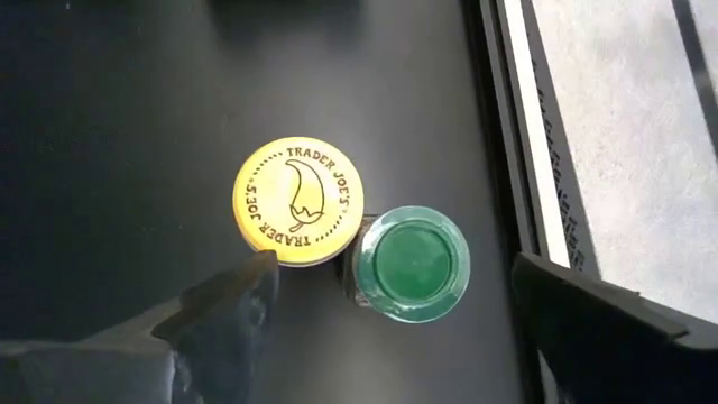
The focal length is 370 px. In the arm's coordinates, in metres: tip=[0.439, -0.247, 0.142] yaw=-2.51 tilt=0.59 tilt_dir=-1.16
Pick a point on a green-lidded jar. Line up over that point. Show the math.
Green-lidded jar: pixel (407, 263)
Where the gripper would land: (389, 269)
Offset right in the picture ≈ 0.007 m
Offset up in the picture ≈ 0.002 m
Picture right, in the arm's axes = (cos(yaw), sin(yaw)) = (cos(-2.51), sin(-2.51)) = (-0.807, -0.590)
Picture up, in the arm's axes = (-sin(yaw), cos(yaw)) = (0.590, -0.807)
Move = offset right × picture right + offset up × picture up = 0.007 × (-0.807, -0.590) + 0.002 × (0.590, -0.807) = (-0.004, -0.006) m
New position = tip + move = (0.439, -0.247) + (-0.004, -0.006) = (0.435, -0.253) m
Length of the move = √((-0.004)² + (-0.006)²) = 0.007 m
Lined up before the move (within 0.02 m)? 0.007 < 0.02, so yes
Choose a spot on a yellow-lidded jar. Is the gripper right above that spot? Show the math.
Yellow-lidded jar: pixel (297, 196)
Where the gripper would land: (389, 269)
Offset right in the picture ≈ -0.033 m
Offset up in the picture ≈ 0.026 m
Picture right, in the arm's axes = (cos(yaw), sin(yaw)) = (cos(-2.51), sin(-2.51)) = (-0.807, -0.590)
Picture up, in the arm's axes = (-sin(yaw), cos(yaw)) = (0.590, -0.807)
Move = offset right × picture right + offset up × picture up = -0.033 × (-0.807, -0.590) + 0.026 × (0.590, -0.807) = (0.042, -0.002) m
New position = tip + move = (0.439, -0.247) + (0.042, -0.002) = (0.481, -0.249) m
Length of the move = √(0.042² + (-0.002)²) = 0.042 m
Lined up (within 0.02 m)? 0.042 ≥ 0.02, so no
